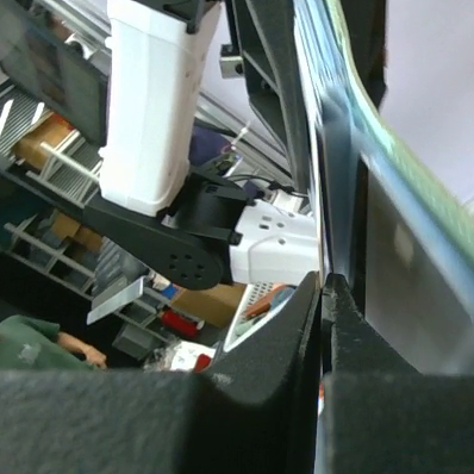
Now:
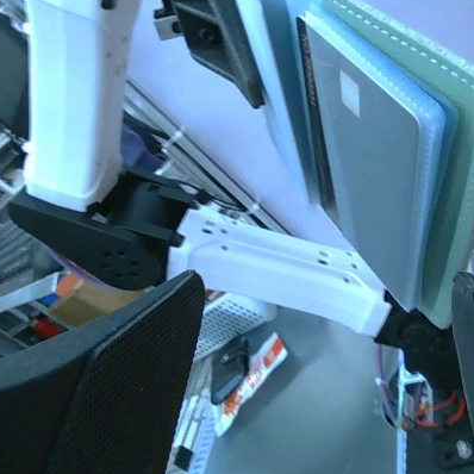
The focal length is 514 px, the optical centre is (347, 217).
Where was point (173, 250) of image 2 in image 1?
[232, 249]
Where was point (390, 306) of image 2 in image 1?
hidden
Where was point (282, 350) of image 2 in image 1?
hidden
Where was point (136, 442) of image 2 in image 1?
on the gripper
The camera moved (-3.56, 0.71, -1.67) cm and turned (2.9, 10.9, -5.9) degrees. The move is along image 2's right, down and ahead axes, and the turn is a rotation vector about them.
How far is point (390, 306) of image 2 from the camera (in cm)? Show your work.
Match in image 1: hidden, so can't triangulate
Depth by eye ≈ 44.4 cm
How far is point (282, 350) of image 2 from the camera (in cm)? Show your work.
Match in image 1: hidden, so can't triangulate
Depth by eye ≈ 78.8 cm
